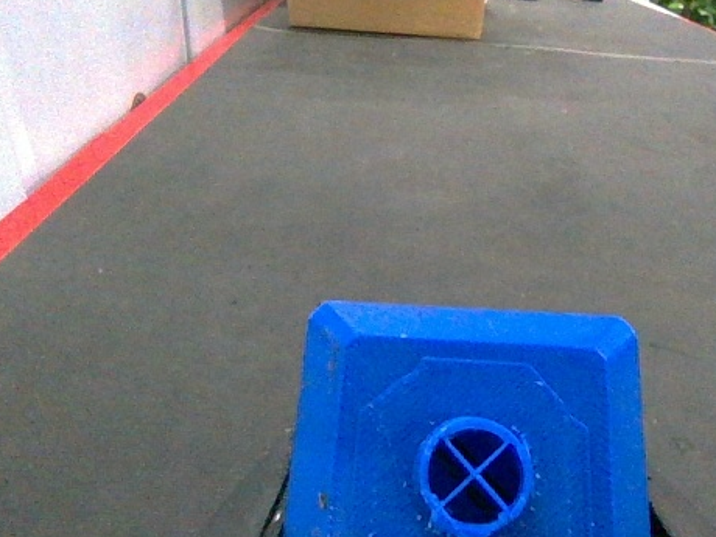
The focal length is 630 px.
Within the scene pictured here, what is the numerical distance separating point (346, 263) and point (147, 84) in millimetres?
644

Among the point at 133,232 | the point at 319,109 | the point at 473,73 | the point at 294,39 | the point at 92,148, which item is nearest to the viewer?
the point at 133,232

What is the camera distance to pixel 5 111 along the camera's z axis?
0.68m

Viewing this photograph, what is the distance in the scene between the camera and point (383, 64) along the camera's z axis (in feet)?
4.23

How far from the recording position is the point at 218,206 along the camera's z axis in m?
0.69

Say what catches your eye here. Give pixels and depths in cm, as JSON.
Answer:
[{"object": "bright-blue block", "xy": [467, 486], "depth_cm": 6.7}]

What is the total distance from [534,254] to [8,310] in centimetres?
46.1

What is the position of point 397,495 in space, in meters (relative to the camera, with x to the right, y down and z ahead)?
(0.004, 0.026, 0.070)

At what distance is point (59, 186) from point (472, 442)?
0.75m

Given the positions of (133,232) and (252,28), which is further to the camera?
(252,28)

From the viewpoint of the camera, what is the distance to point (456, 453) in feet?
0.23

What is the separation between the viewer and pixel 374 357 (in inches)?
2.93

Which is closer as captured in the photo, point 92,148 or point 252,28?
point 92,148

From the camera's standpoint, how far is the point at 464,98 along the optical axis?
1.09 meters

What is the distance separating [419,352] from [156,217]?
625mm

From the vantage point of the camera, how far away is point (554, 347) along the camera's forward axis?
0.241ft

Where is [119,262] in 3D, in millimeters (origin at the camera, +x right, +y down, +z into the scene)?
(-213, -5, 580)

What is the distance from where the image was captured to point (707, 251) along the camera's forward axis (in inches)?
24.87
